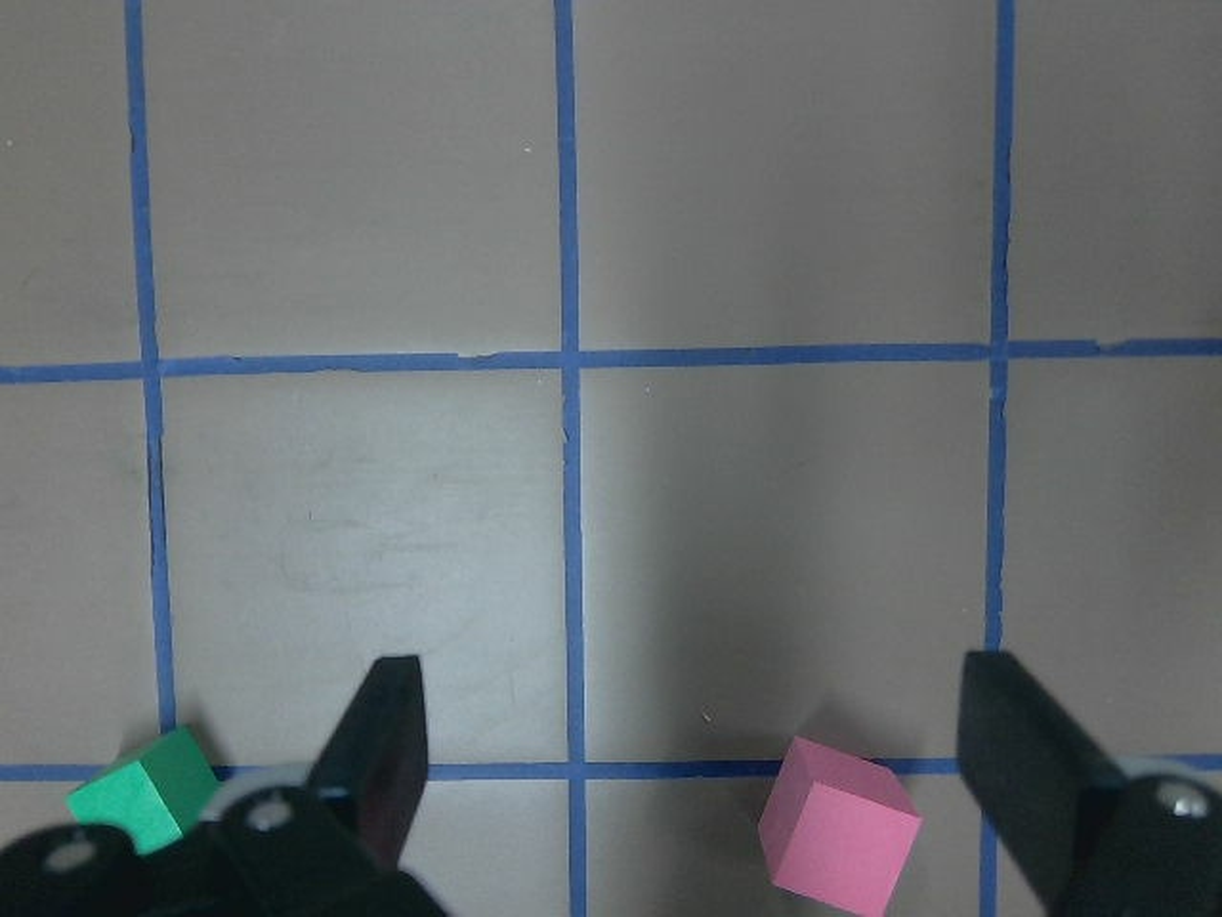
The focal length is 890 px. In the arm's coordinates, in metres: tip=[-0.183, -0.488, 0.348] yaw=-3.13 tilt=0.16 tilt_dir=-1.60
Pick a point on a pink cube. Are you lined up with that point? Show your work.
Pink cube: pixel (842, 822)
Where the gripper would land: (658, 493)
Gap right in the image ≈ 0.091 m
Gap up in the image ≈ -0.166 m
Image right, in the arm's axes = (cos(yaw), sin(yaw)) = (cos(-3.13), sin(-3.13)) = (-1.000, -0.012)
Image up, in the arm's axes = (-sin(yaw), cos(yaw)) = (0.012, -1.000)
Move = gap right × image right + gap up × image up = 0.091 × (-1.000, -0.012) + (-0.166) × (0.012, -1.000) = (-0.093, 0.165) m
Goal = tip + move = (-0.183, -0.488) + (-0.093, 0.165) = (-0.276, -0.323) m
Length of the move = √((-0.093)² + 0.165²) = 0.189 m
Lined up (within 0.02 m)? 0.189 ≥ 0.02, so no
